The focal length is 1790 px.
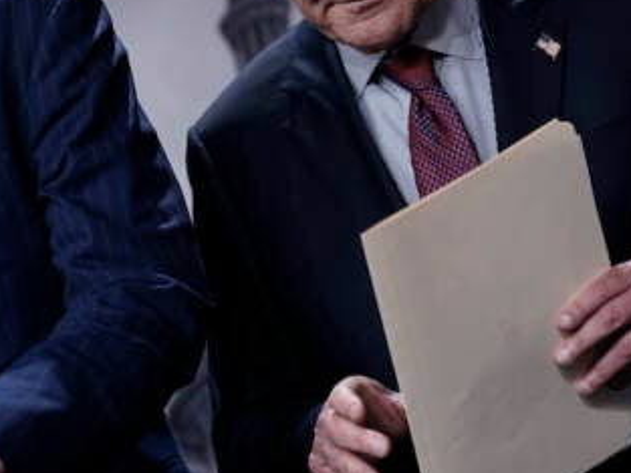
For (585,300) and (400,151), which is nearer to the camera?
(585,300)

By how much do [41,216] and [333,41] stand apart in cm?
43

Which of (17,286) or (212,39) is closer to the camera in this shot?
(17,286)

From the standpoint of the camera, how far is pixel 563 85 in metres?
2.06

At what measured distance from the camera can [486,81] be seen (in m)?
2.11

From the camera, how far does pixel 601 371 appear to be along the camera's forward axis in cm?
174

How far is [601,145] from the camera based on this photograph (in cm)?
204

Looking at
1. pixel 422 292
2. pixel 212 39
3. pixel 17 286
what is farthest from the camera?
pixel 212 39

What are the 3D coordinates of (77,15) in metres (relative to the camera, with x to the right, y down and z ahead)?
(-0.27, -0.25, 2.06)

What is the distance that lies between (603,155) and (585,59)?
0.39 ft

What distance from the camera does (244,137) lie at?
2171 millimetres

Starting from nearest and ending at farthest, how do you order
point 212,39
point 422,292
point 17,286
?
1. point 422,292
2. point 17,286
3. point 212,39

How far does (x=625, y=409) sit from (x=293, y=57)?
0.65 meters

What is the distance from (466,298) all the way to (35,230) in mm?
567

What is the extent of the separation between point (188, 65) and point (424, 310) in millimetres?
2318

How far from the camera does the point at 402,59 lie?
2.12m

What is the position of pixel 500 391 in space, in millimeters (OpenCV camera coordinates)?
(175, 146, 1693)

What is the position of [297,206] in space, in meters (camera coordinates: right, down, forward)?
(-0.02, -0.04, 2.11)

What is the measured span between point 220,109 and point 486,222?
2.19 ft

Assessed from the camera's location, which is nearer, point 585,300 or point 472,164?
point 585,300

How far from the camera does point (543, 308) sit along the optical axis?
1.71 metres

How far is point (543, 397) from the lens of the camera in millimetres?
1736

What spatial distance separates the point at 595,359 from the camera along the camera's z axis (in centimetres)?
177
